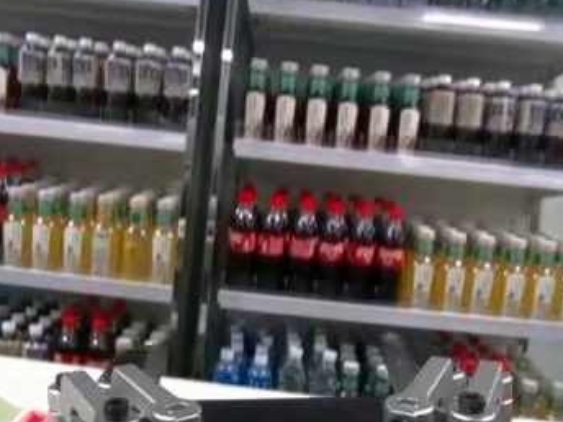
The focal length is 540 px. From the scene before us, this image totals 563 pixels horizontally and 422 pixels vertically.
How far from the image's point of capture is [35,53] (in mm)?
1282

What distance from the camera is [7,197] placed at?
1286mm

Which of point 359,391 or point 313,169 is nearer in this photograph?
point 359,391

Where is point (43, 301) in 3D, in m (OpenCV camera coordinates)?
(-0.672, 0.256, 1.494)

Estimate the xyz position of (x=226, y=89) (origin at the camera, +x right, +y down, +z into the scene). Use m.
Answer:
(-0.118, -0.258, 1.164)

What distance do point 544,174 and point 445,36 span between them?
0.402 metres

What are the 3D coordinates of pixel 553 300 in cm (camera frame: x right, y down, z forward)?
(63.9, 21.0, 128.3)

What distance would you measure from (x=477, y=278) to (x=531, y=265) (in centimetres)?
13.2

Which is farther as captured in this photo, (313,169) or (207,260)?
(313,169)

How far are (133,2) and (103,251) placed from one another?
0.602 meters

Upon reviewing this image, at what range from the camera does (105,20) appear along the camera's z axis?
1.505 meters

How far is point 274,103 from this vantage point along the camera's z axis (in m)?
1.309

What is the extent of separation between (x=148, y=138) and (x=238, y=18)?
0.335 m

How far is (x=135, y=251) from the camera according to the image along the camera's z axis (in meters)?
1.286

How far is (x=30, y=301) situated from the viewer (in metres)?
1.497

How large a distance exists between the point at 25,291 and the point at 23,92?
572mm

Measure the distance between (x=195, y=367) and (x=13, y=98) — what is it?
0.780 metres

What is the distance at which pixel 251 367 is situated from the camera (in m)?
1.297

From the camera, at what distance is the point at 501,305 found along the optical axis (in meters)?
1.285

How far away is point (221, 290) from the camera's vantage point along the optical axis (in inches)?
49.16

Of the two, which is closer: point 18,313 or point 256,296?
point 256,296
